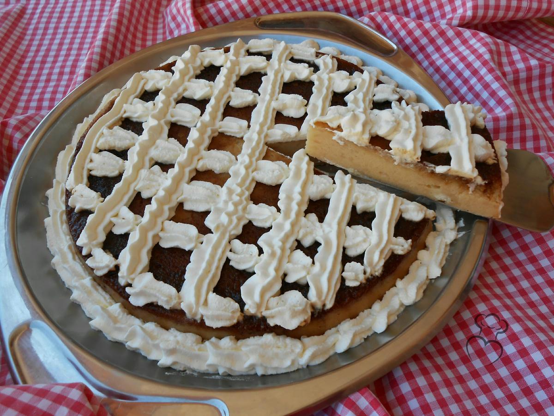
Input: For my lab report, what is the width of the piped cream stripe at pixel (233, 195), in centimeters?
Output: Maybe 1.8 centimeters.
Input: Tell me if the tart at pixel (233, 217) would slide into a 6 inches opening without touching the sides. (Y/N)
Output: N.
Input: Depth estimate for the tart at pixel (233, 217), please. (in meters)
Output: Roughly 0.431 meters.
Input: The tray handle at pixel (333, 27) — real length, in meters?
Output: About 0.127 meters, I think.
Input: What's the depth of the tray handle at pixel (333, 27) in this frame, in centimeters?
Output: 60.0 centimeters, roughly.
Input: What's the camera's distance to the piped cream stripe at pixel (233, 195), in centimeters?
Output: I'd say 44.1 centimeters.
